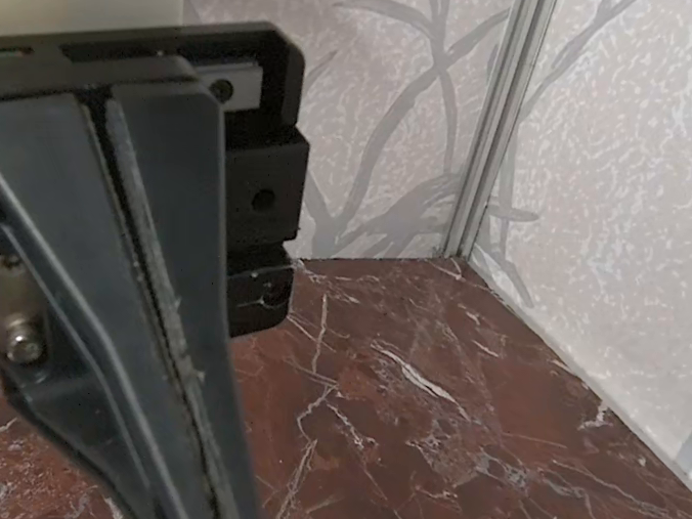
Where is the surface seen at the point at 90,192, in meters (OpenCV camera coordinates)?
(-0.041, -0.010, 0.108)

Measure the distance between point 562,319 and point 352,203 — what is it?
11.29 inches

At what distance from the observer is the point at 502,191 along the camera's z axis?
0.93m

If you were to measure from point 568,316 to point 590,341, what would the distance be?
42 millimetres

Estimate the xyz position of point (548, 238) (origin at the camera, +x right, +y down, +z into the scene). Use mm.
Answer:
(237, -22, 861)

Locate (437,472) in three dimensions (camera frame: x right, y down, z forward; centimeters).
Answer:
(7.3, 16.5, 57.9)

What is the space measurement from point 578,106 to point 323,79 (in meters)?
0.29

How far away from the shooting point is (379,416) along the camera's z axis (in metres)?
0.62

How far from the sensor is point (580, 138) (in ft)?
2.67

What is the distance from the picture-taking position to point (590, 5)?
2.633 feet

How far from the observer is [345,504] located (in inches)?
20.63

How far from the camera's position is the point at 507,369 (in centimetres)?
73.7

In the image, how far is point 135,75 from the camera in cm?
12.6

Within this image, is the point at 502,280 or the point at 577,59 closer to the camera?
the point at 577,59

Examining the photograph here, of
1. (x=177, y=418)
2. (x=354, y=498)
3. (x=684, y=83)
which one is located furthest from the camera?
(x=684, y=83)

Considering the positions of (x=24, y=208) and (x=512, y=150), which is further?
(x=512, y=150)

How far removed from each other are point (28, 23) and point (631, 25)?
0.74 meters

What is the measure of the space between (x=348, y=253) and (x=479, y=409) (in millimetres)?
334

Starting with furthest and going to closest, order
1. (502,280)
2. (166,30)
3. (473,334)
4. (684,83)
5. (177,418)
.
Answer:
(502,280) → (473,334) → (684,83) → (166,30) → (177,418)

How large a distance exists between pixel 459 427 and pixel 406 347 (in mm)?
113

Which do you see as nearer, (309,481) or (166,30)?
(166,30)

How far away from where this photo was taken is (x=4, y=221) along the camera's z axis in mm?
113

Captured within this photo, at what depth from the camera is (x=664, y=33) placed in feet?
2.37
